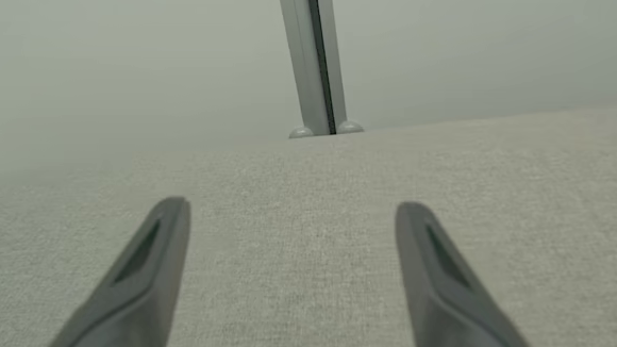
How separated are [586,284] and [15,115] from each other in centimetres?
82.6

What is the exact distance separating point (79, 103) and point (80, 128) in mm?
42

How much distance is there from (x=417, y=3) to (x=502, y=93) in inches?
6.48

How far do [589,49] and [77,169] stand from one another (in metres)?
0.606

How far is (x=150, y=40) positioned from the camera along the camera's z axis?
28.22 inches

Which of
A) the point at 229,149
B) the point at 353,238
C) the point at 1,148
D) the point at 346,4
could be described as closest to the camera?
the point at 353,238

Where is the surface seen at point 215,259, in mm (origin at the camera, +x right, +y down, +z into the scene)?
(-56, 51, 308)

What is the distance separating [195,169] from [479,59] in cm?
42.0

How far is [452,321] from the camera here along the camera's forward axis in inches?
3.06

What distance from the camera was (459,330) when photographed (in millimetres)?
76

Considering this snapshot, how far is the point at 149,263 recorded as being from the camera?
3.41 inches

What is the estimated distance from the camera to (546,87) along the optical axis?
0.679m

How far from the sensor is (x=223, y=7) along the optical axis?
26.85 inches

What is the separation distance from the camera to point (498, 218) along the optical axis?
0.302 m

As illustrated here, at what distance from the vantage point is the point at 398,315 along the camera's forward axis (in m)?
0.247

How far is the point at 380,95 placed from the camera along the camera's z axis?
714 millimetres

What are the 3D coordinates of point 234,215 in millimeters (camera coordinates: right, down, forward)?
(-50, 28, 346)

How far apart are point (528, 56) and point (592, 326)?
0.509 metres

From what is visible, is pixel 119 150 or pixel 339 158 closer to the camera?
pixel 339 158

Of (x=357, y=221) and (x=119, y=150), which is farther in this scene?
(x=119, y=150)

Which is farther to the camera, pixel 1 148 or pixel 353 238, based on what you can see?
pixel 1 148

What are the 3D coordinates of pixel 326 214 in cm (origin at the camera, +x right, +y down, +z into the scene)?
(1.1, 2.6, 33.1)

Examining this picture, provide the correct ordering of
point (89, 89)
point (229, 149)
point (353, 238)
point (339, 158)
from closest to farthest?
point (353, 238) → point (339, 158) → point (229, 149) → point (89, 89)
